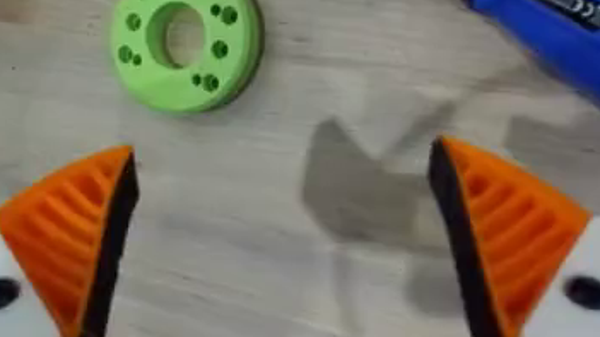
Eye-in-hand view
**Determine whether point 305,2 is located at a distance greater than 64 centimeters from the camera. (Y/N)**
N.

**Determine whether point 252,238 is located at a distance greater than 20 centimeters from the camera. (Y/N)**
Y.

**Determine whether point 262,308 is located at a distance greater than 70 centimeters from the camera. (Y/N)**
N.

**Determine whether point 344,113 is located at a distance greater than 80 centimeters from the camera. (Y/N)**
N.

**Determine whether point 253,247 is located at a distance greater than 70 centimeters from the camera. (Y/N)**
N.

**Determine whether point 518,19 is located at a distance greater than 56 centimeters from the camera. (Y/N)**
N.

